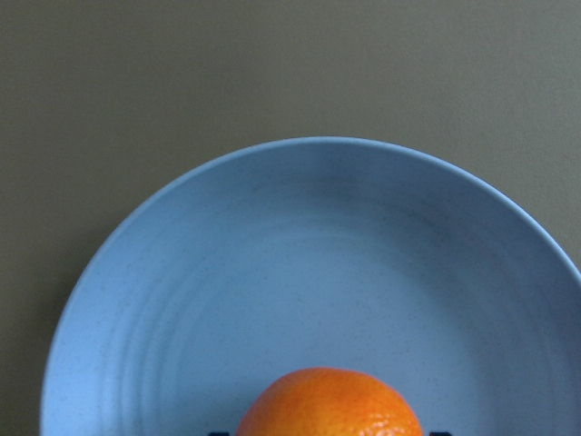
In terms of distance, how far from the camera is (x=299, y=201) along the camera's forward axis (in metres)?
0.180

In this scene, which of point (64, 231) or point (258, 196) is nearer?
point (258, 196)

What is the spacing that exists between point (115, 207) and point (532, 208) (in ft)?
0.626

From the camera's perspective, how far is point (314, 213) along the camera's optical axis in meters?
0.183

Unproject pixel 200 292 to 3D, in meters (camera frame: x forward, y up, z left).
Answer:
(0.187, -0.034, 0.041)

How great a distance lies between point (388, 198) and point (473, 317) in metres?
0.062

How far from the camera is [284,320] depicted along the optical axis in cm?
18.6

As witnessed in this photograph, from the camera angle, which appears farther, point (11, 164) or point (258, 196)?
point (11, 164)

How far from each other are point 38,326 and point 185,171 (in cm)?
10.2

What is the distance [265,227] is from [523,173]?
0.385 ft

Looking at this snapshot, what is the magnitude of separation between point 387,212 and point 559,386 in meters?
0.096

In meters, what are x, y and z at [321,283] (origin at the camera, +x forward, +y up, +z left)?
(0.186, -0.030, -0.013)

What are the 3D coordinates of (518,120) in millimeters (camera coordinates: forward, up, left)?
(189, 43, -102)

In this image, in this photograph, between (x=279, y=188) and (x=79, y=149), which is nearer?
(x=279, y=188)

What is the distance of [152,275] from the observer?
0.586 ft

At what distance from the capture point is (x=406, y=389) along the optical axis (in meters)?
0.180

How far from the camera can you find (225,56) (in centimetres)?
19.8

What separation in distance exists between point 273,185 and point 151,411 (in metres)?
0.113

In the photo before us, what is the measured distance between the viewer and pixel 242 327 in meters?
0.188

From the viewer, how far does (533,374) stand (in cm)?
17.0

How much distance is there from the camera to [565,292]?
16.2cm
